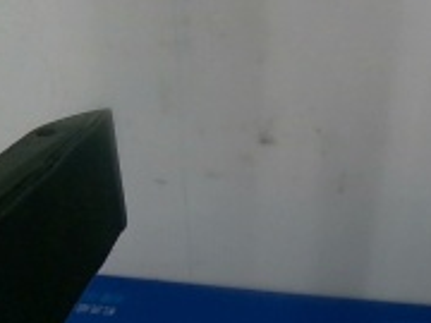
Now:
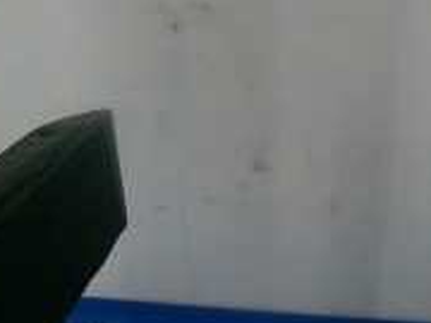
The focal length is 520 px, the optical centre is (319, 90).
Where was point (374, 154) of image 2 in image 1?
[386, 130]
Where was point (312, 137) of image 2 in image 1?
[322, 111]
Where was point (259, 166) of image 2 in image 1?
[265, 139]
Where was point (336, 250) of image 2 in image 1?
[341, 228]
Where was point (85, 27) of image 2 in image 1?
out of view
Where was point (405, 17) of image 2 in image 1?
out of view
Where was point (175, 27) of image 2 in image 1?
out of view
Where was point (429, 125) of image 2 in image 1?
out of view
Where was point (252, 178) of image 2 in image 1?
[258, 152]
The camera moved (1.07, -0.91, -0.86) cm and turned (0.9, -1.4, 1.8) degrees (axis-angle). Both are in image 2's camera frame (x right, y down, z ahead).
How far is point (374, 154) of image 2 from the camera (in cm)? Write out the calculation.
Same point in image 1: (386, 130)
Lens distortion: small
Without the rotation = (386, 130) rotated by (-0.9, 1.4, -1.8) degrees = (400, 136)
Disparity in x = 400 − 374 = 26 px
Pixels from centre = 400 − 319 = 81 px
Depth = (focal length × move right − pixels from centre × move ahead) ÷ disparity = (520 × 1.07 − 81 × (-0.86)) ÷ 26 = (556.4 − (-69.66)) ÷ 26 = 626.06 ÷ 26 = 24.1 cm
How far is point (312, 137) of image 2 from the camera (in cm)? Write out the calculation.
Same point in image 1: (322, 111)
Lens distortion: small
Without the rotation = (322, 111) rotated by (-0.9, 1.4, -1.8) degrees = (336, 119)
Disparity in x = 336 − 312 = 24 px
Pixels from centre = 336 − 319 = 17 px
Depth = (focal length × move right − pixels from centre × move ahead) ÷ disparity = (520 × 1.07 − 17 × (-0.86)) ÷ 24 = (556.4 − (-14.62)) ÷ 24 = 571.02 ÷ 24 = 23.8 cm
